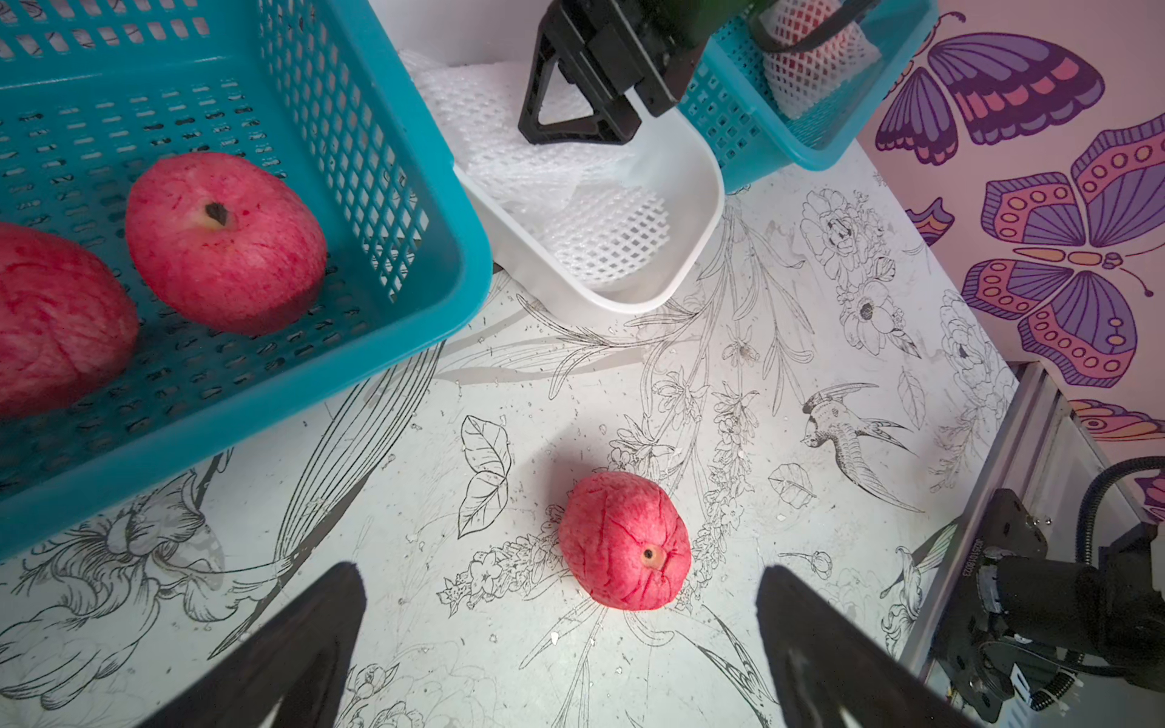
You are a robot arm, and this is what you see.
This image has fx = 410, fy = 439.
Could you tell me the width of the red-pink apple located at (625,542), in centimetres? roughly 7.0 cm
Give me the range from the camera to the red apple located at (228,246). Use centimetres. roughly 16.5 cm
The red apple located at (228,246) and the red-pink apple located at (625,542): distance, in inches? roughly 8.5 in
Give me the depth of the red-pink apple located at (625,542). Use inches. roughly 8.1 in
